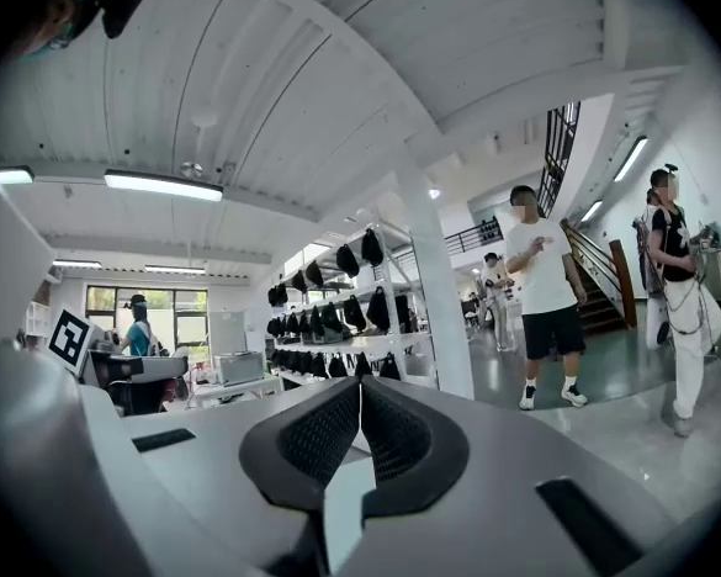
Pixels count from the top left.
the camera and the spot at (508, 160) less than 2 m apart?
no
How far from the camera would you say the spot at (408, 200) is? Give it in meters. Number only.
1.614
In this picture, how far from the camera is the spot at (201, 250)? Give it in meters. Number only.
2.836
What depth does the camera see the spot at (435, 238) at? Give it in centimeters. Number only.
144.8
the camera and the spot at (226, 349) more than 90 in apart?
yes
